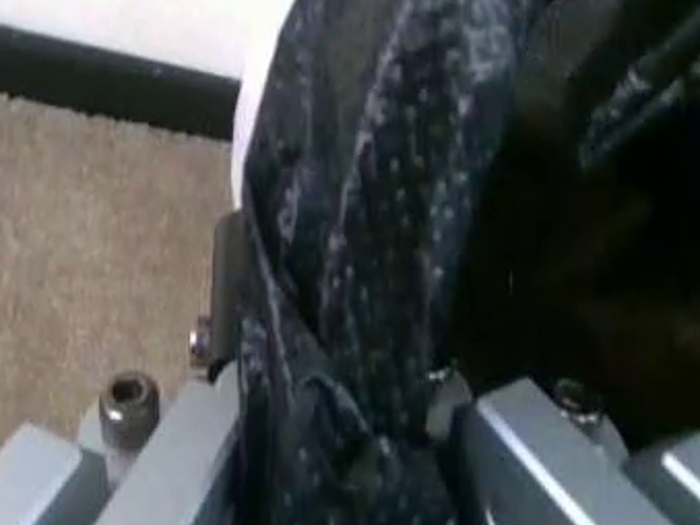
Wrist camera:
Which is the far one, the surface at (139, 218) or the surface at (508, 447)? The surface at (139, 218)
Which is the far one, the surface at (153, 71) or the surface at (597, 517)? The surface at (153, 71)
Which is the far one, the surface at (601, 488) or the surface at (40, 23)? The surface at (40, 23)
What's the z-distance of the surface at (302, 505) from the camera? Roughly is fine. 80 millimeters
